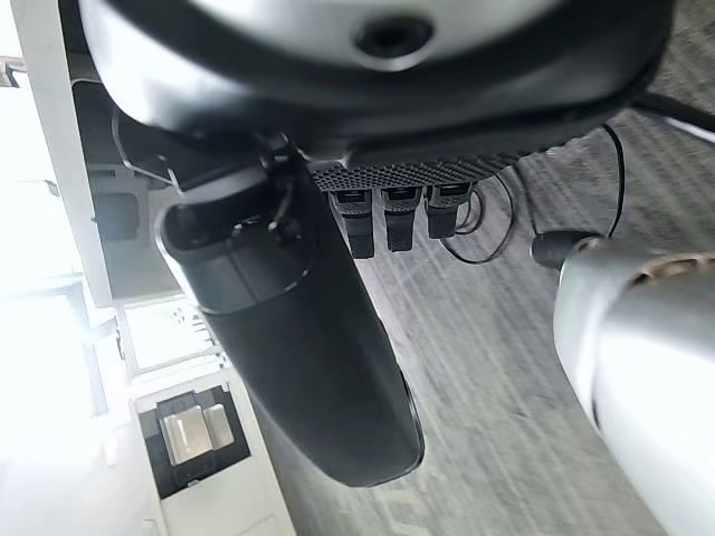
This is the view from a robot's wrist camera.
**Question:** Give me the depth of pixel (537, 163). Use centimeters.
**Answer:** 57.8

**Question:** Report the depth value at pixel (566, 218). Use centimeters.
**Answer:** 56.5

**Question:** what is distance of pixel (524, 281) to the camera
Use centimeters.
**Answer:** 64.5

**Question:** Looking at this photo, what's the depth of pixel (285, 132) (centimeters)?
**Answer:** 6.0

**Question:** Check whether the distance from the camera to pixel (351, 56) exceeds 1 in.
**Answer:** Yes

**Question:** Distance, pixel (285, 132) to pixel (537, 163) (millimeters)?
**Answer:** 636

